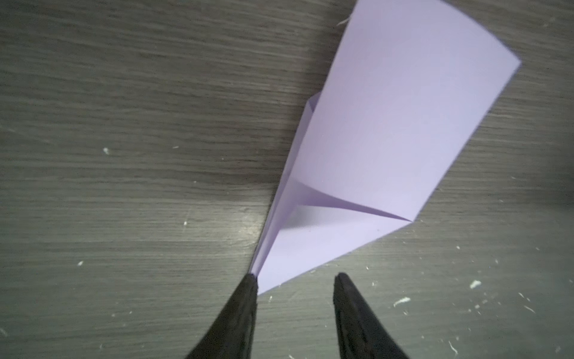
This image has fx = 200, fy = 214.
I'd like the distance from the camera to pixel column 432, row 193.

6.1 inches.

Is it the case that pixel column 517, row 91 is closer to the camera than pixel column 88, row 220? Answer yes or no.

No.

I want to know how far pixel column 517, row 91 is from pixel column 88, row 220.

11.7 inches.

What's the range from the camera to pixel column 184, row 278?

5.5 inches.

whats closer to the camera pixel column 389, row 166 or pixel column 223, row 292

Pixel column 389, row 166.

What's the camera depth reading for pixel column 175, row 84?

4.4 inches.

